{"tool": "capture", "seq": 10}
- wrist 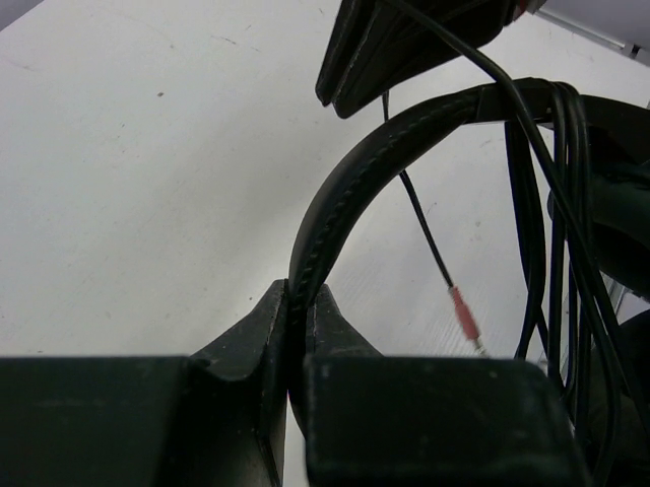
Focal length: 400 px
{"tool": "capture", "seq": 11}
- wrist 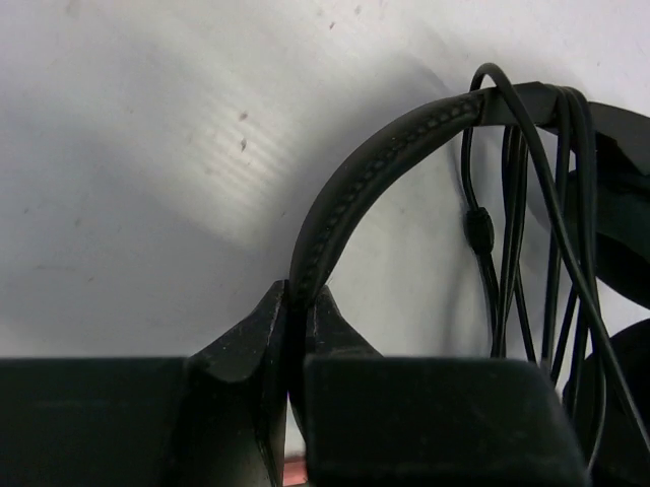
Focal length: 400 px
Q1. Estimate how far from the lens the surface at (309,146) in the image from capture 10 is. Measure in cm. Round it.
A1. 43

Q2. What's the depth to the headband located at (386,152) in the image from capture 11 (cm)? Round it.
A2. 12

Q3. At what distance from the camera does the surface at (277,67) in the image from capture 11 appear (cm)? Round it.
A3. 13

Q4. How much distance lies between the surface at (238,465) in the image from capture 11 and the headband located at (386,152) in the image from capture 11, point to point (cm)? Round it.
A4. 9

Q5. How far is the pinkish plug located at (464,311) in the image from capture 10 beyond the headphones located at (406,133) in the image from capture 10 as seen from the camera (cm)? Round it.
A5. 26

